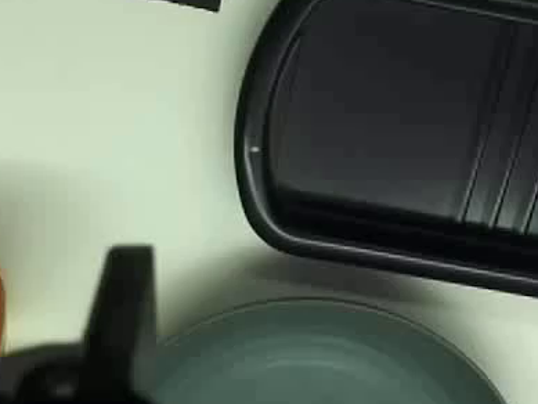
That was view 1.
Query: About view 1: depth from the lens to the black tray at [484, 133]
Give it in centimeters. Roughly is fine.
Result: 54 cm.
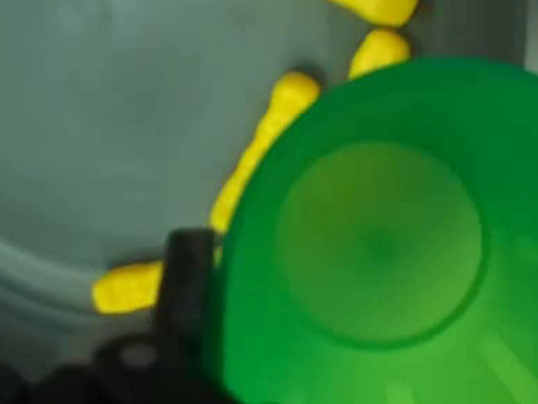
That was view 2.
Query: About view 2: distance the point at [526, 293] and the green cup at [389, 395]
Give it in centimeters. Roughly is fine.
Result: 3 cm.
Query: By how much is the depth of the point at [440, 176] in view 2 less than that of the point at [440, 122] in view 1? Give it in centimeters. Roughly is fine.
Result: 37 cm.
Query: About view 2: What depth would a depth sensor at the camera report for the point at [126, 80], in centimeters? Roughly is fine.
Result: 30 cm.
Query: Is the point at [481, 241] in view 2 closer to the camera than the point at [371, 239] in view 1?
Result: Yes.
